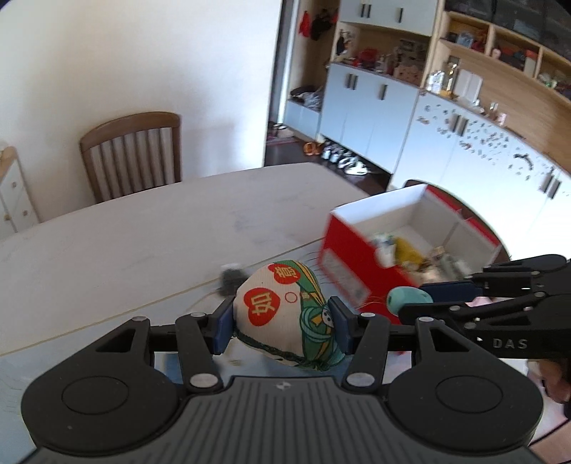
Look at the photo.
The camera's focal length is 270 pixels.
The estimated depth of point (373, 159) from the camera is 224 cm.
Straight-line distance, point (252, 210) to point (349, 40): 256 cm.
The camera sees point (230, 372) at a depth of 28 cm.
